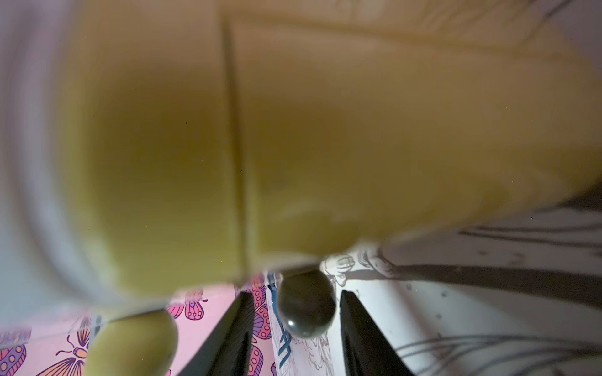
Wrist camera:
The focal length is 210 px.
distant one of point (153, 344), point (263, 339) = point (263, 339)
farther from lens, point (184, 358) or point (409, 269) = point (184, 358)
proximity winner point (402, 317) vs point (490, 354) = point (490, 354)
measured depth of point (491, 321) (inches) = 2.3
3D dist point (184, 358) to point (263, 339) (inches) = 7.7
